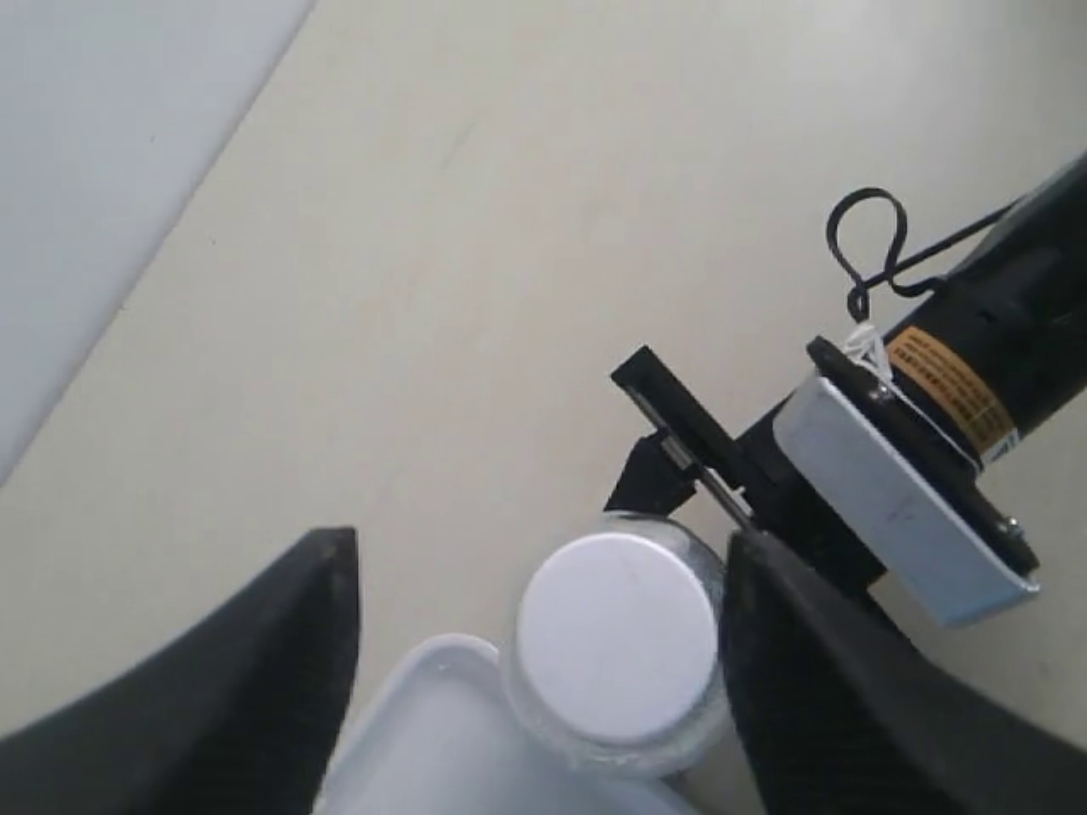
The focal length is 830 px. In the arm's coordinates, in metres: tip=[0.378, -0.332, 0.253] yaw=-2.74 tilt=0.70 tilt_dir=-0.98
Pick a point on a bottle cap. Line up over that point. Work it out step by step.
Bottle cap: pixel (615, 634)
Where the gripper would land: (586, 609)
Error right in the image ≈ 0.006 m
Error up in the image ≈ -0.005 m
Image right, in the arm's axes = (cos(yaw), sin(yaw)) = (cos(-2.74), sin(-2.74)) = (-0.920, -0.391)
Image up, in the arm's axes = (-sin(yaw), cos(yaw)) = (0.391, -0.920)
Move = error right * image right + error up * image up = 0.006 * (-0.920, -0.391) + (-0.005) * (0.391, -0.920) = (-0.007, 0.002) m
Goal = tip + move = (0.378, -0.332) + (-0.007, 0.002) = (0.371, -0.330) m
Distance to move = sqrt((-0.007)^2 + 0.002^2) = 0.007 m
Lined up before moving (within 0.02 m)? 0.007 < 0.02, so yes
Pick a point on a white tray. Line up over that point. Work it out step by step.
White tray: pixel (427, 739)
Where the gripper would land: (586, 609)
Error right in the image ≈ -0.095 m
Error up in the image ≈ -0.044 m
Image right, in the arm's axes = (cos(yaw), sin(yaw)) = (cos(-2.74), sin(-2.74)) = (-0.920, -0.391)
Image up, in the arm's axes = (-sin(yaw), cos(yaw)) = (0.391, -0.920)
Move = error right * image right + error up * image up = -0.095 * (-0.920, -0.391) + (-0.044) * (0.391, -0.920) = (0.070, 0.078) m
Goal = tip + move = (0.378, -0.332) + (0.070, 0.078) = (0.448, -0.254) m
Distance to move = sqrt(0.070^2 + 0.078^2) = 0.105 m
Lined up before moving (within 0.02 m)? 0.105 >= 0.02, so no
